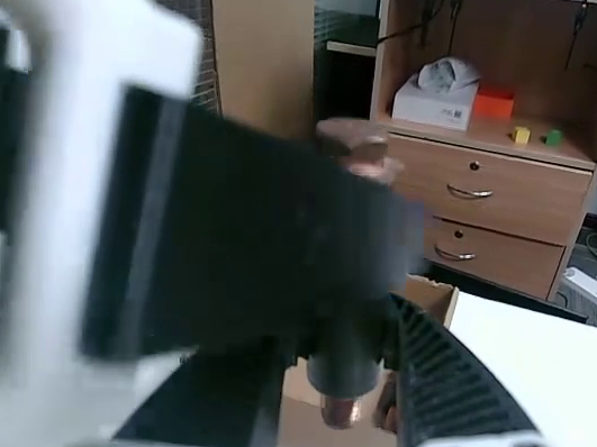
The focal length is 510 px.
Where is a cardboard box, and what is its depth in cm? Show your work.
Pixel: (448, 110)
Opposite edges: (397, 94), (471, 107)
Apparent size = sqrt((471 - 397)**2 + (107 - 94)**2) = 75 px
Real size ~ 15.9 cm
Distance from the camera = focal length * real size / apparent size = 510 * 15.9 / 75 = 108.1 cm
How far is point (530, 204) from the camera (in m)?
1.03
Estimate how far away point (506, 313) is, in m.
0.44
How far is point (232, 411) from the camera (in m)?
0.09
